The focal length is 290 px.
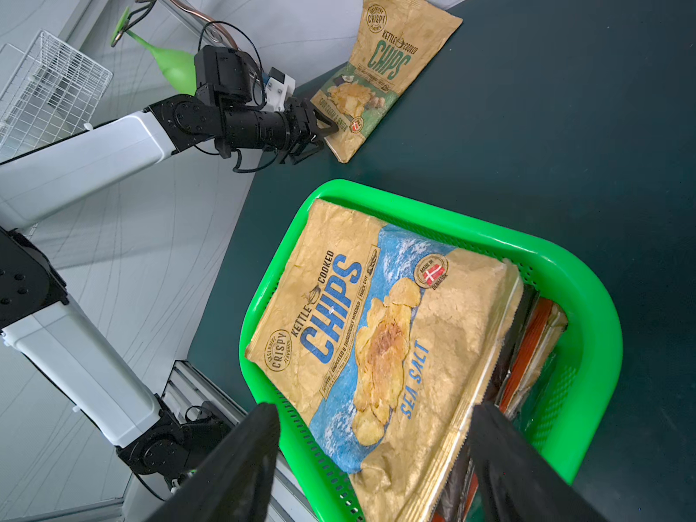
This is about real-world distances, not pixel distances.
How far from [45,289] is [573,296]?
19.45 inches

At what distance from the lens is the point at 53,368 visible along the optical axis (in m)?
0.353

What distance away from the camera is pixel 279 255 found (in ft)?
1.407

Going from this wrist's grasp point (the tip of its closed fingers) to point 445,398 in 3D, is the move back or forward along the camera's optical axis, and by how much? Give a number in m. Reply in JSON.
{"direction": "forward", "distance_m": 0.099}

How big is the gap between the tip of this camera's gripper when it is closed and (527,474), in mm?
46

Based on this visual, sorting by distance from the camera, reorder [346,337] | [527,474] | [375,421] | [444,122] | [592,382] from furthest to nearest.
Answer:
[444,122], [346,337], [375,421], [592,382], [527,474]

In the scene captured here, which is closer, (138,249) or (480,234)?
(480,234)

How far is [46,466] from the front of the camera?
2.046 feet

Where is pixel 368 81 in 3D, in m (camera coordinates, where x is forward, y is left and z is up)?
(0.557, -0.041, 0.323)

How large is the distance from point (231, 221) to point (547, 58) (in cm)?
74.1

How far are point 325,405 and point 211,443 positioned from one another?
0.309m

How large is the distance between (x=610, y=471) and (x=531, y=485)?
0.791ft

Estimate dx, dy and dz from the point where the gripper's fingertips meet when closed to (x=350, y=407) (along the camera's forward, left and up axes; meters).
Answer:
(0.171, 0.004, -0.074)

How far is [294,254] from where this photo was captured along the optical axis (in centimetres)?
40.4

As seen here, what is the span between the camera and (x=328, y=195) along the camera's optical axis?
0.403 m

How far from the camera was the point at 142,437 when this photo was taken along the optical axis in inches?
16.36

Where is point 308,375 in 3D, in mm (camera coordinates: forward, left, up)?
(329, 41, -117)

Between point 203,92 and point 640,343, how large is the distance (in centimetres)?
54.4

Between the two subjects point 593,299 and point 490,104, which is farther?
point 490,104

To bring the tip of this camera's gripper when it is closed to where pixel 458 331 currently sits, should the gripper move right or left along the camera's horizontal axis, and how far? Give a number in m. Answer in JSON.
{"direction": "right", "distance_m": 0.071}

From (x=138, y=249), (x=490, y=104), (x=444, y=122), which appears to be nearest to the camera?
(x=490, y=104)

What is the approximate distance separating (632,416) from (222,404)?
1.917ft

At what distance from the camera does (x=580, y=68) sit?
0.318m

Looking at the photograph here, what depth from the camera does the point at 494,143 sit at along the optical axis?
36.1 cm

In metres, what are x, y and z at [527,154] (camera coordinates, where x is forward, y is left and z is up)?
(0.328, -0.212, 0.117)

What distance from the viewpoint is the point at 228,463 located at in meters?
0.070

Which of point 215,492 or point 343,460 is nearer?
point 215,492
